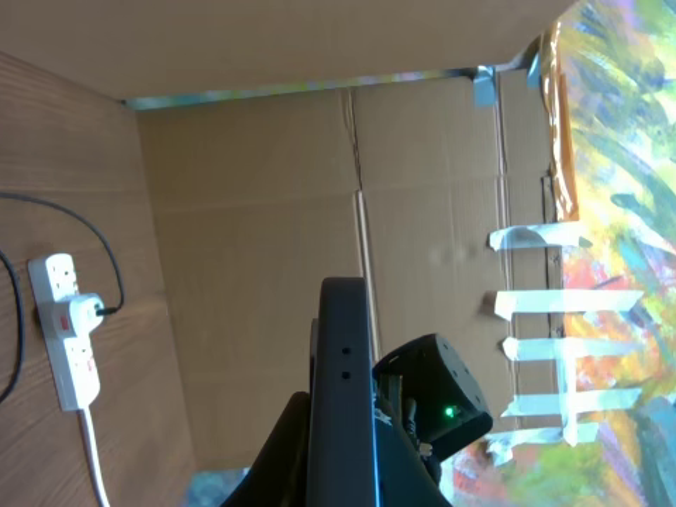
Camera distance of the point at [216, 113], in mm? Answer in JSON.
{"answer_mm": 937}
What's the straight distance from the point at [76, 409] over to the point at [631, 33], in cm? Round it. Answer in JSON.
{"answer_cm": 118}
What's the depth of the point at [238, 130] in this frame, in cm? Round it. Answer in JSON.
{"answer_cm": 94}
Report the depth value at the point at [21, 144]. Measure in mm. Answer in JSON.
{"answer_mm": 590}
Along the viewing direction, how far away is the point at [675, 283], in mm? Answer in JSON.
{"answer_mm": 984}
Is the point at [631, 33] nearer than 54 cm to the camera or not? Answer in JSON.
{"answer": false}
